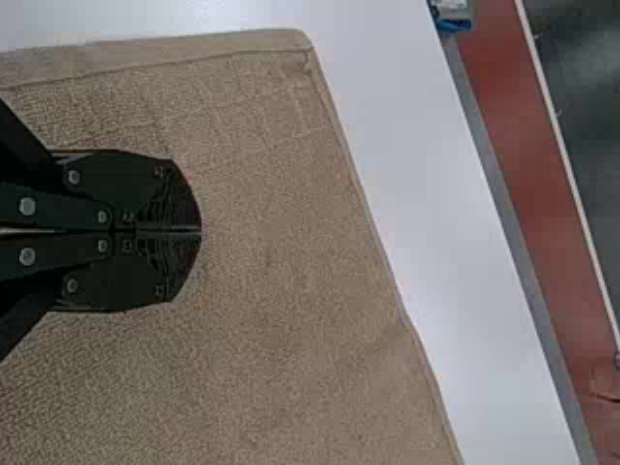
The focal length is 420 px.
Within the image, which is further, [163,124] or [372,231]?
[372,231]

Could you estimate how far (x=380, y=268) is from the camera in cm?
31.0

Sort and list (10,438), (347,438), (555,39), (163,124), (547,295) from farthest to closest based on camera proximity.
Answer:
(555,39), (547,295), (347,438), (163,124), (10,438)

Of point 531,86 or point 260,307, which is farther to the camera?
point 531,86

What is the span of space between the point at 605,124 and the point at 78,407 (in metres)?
4.13

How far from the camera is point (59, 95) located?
0.20 metres

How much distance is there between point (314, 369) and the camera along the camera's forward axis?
26.5 centimetres

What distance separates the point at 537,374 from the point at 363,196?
0.32m

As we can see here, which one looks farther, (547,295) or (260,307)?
(547,295)

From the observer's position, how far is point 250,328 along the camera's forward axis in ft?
0.79

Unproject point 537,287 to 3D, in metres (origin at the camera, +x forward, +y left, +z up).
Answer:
(2.190, -1.239, -0.301)

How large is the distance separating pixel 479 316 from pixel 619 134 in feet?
13.59

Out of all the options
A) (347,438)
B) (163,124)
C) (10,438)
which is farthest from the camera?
(347,438)

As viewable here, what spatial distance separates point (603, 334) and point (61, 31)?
345.3cm

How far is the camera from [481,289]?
0.40 meters

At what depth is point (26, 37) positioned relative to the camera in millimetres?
201

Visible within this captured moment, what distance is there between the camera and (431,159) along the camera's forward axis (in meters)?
0.37

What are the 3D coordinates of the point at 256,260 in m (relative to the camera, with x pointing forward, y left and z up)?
(0.249, 0.031, -0.016)

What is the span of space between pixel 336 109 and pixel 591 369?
306.2 centimetres

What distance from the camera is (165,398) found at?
0.694ft

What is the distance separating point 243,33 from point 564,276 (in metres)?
2.73

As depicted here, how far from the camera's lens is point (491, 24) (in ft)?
7.14

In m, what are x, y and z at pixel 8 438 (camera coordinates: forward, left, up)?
(0.178, 0.121, -0.084)
